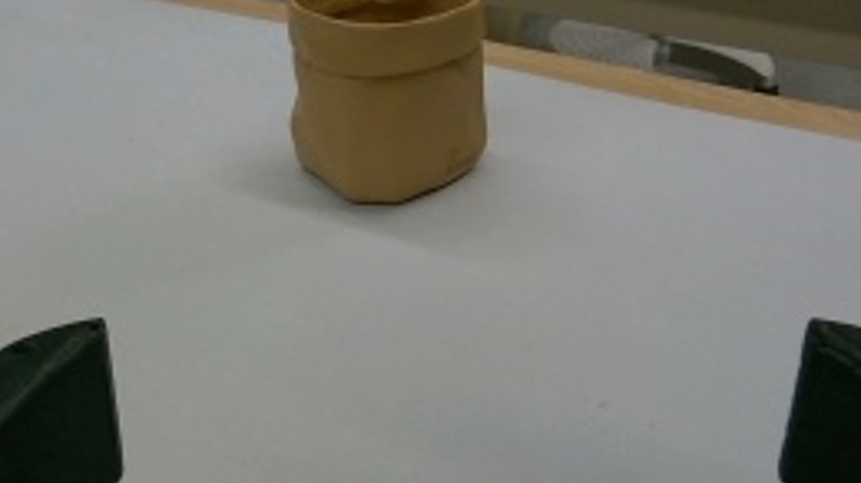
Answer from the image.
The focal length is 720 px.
A gripper closing on the tan pot at (392, 107) needs an opening of about 7.3 centimetres.
The depth of the tan pot at (392, 107) is 26.7 centimetres.
